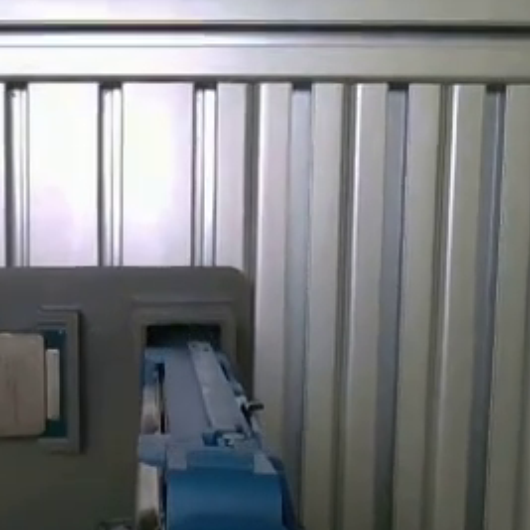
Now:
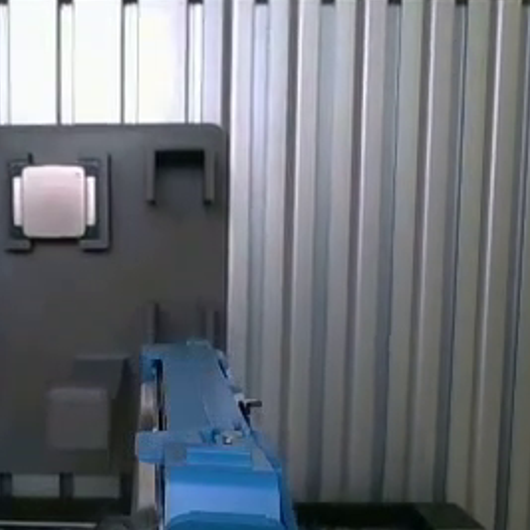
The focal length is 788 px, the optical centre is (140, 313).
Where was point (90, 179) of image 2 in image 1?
[52, 353]
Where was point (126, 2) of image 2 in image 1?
[105, 89]
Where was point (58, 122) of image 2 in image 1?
[8, 261]
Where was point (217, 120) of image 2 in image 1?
[237, 257]
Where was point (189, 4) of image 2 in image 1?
[197, 92]
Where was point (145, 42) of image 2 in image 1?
[134, 147]
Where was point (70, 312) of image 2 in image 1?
out of view
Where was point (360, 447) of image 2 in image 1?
out of view
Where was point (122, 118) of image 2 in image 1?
[100, 255]
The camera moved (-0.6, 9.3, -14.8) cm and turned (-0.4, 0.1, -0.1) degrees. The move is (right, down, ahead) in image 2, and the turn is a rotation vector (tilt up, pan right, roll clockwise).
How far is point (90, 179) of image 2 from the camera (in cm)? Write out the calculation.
Match in image 1: (52, 353)
Lens distortion: small
With the camera's turn undone = (52, 353) rotated by (0.4, -0.1, 0.1) degrees = (51, 347)
Shift in y = 347 - 179 = 168 px
Pixels from centre = 347 - 313 = 34 px
Depth = (focal length * move down - pixels from centre * move ahead) / shift = (788 * 9.3 - 34 * (-14.8)) / 168 = (7328.4 - (-503.2)) / 168 = 7831.6 / 168 = 46.6 cm
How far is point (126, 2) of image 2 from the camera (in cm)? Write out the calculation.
Match in image 1: (105, 89)
Lens distortion: small
With the camera's turn undone = (105, 89) rotated by (0.4, -0.1, 0.1) degrees = (104, 83)
Shift in y = 83 - 2 = 81 px
Pixels from centre = 83 - 313 = -230 px
Depth = (focal length * move down - pixels from centre * move ahead) / shift = (788 * 9.3 - (-230) * (-14.8)) / 81 = (7328.4 - 3404) / 81 = 3924.4 / 81 = 48.4 cm
